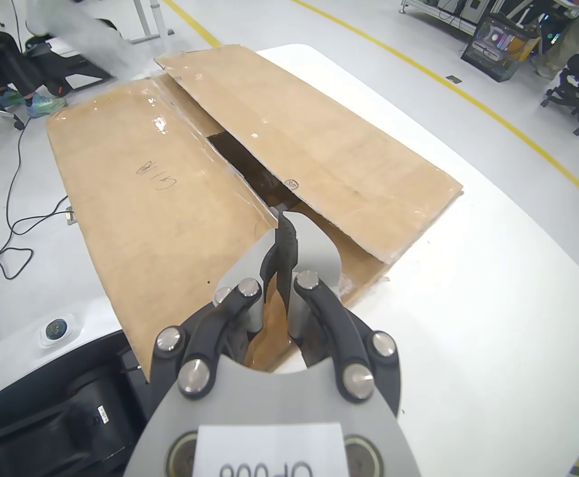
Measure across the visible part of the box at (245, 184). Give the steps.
Actual size ~ 25.6 cm
Opposite edges: (86, 243), (384, 133)
Apparent size = sqrt((384 - 86)**2 + (243 - 133)**2) = 318 px
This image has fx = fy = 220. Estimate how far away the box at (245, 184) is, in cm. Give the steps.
Distance = focal length * actual size / apparent size = 220 * 25.6 / 318 = 17.7 cm
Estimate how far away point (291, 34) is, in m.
2.044
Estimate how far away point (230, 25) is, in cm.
209.8
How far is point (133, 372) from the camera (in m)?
0.549
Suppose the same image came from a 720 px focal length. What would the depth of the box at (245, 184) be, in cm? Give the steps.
Distance = focal length * actual size / apparent size = 720 * 25.6 / 318 = 58.0 cm
